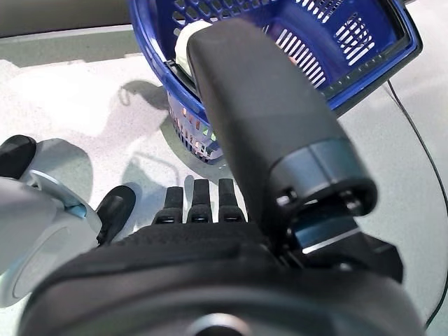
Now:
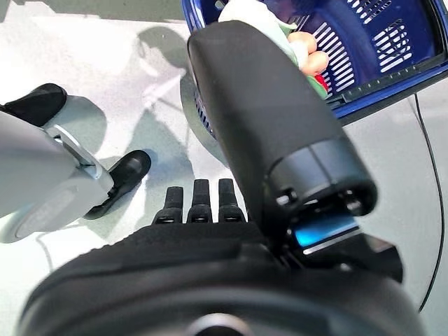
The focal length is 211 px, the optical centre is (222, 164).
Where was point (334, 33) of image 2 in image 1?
[296, 37]
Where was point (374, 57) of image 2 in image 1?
[339, 52]
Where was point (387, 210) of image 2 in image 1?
[388, 196]
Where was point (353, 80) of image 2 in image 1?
[325, 78]
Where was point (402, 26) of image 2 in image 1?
[359, 19]
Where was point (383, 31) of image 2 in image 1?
[343, 26]
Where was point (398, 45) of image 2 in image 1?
[360, 37]
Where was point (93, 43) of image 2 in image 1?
[61, 90]
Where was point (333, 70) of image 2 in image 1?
[303, 71]
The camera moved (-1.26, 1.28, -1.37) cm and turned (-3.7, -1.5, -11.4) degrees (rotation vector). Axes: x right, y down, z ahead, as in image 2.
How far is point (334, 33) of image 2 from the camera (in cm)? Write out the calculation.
Match in image 1: (296, 37)
Lens distortion: small
Without the rotation = (296, 37) rotated by (3.7, 1.5, 11.4) degrees = (332, 35)
Parallax in x = 332 - 334 = -2 px, too small to triangulate
Estimated depth: about 52.0 cm
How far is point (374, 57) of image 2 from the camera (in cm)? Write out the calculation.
Match in image 1: (339, 52)
Lens distortion: small
Without the rotation = (339, 52) rotated by (3.7, 1.5, 11.4) degrees = (373, 60)
Parallax in y = 60 - 57 = 3 px, too small to triangulate
Estimated depth: about 46.8 cm
